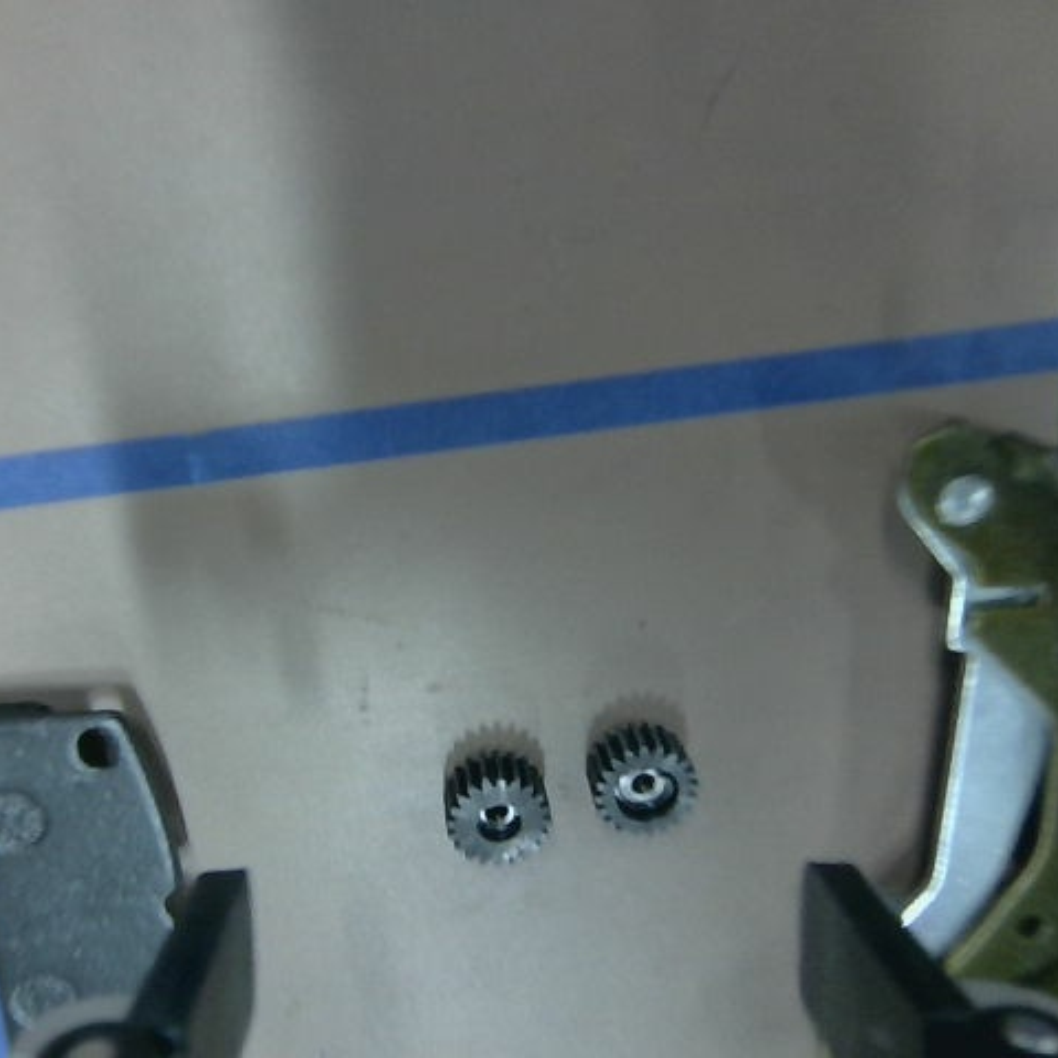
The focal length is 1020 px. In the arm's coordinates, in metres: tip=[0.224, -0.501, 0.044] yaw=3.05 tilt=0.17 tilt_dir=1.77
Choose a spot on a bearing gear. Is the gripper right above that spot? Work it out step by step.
Bearing gear: pixel (497, 803)
Going straight down, the gripper lands at: (489, 735)
Error right in the picture ~ 0.000 m
Error up in the picture ~ -0.012 m
Picture right, in the arm's axes = (cos(yaw), sin(yaw)) = (cos(3.05), sin(3.05)) = (-0.996, 0.091)
Picture up, in the arm's axes = (-sin(yaw), cos(yaw)) = (-0.091, -0.996)
Move = error right * picture right + error up * picture up = 0.000 * (-0.996, 0.091) + (-0.012) * (-0.091, -0.996) = (0.001, 0.012) m
New position = tip + move = (0.224, -0.501) + (0.001, 0.012) = (0.225, -0.489) m
Distance to move = sqrt(0.001**2 + 0.012**2) = 0.012 m
Lined up (within 0.02 m)? 0.012 < 0.02, so yes
